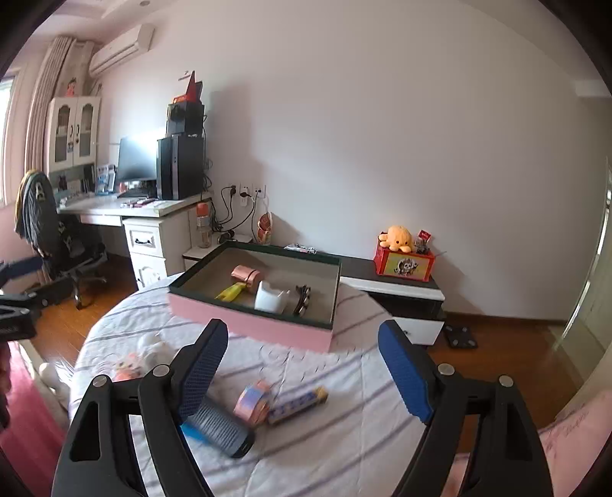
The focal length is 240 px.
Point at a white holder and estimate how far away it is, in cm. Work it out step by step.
Position in the image: (271, 297)
Edges: (256, 294), (287, 303)
Span in the image = √((287 − 256)² + (303 − 294)²) = 32 px
Actual span ≈ 5.2 cm
Depth = focal length × actual span ÷ span in the image = 240 × 5.2 ÷ 32 = 39.0 cm
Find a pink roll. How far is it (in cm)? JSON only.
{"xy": [246, 276], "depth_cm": 43.9}
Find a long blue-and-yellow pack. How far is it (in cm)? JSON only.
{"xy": [297, 405], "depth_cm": 23.2}
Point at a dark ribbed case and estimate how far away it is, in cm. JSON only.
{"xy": [222, 430], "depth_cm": 17.4}
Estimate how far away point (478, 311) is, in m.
1.47
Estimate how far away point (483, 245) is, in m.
1.28
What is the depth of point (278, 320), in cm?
32.7
